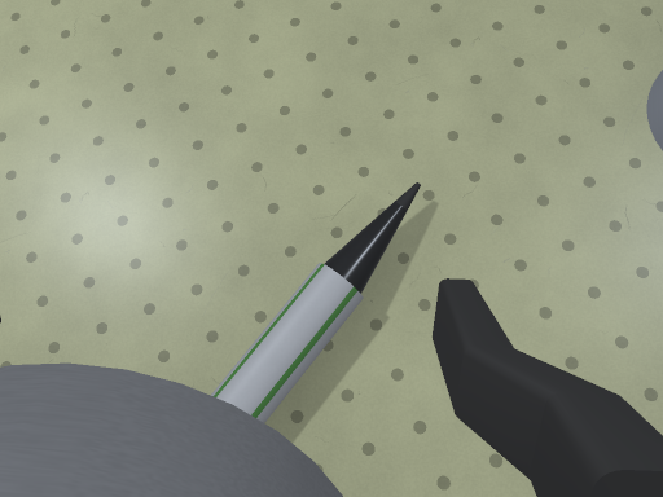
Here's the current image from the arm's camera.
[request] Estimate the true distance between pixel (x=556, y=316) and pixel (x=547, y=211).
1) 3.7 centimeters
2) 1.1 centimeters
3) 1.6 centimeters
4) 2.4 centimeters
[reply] 1
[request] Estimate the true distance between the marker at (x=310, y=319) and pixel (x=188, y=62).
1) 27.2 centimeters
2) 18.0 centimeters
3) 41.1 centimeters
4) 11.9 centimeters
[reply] 4
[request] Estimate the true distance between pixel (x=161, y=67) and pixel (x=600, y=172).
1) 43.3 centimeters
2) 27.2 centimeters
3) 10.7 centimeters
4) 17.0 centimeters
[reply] 4
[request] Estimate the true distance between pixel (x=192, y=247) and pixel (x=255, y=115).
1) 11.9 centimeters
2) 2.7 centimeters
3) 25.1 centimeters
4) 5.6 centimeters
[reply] 4
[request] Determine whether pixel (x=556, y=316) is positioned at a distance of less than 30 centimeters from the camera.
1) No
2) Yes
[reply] 2
